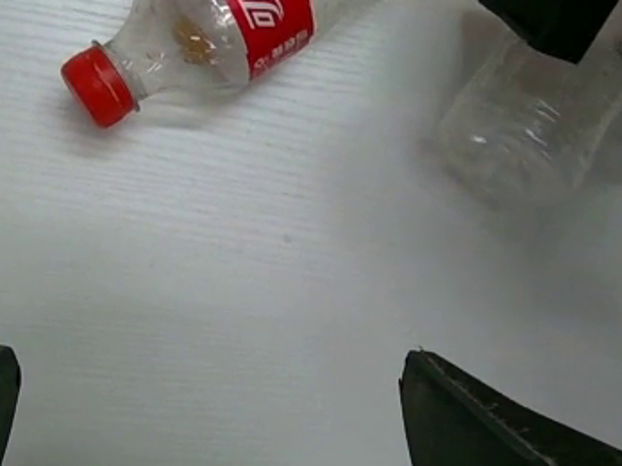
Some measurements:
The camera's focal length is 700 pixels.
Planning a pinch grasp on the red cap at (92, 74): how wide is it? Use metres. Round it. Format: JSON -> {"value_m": 0.02}
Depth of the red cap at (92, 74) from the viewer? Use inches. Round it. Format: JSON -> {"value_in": 10}
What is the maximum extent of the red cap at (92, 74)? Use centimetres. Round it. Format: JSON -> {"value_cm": 3}
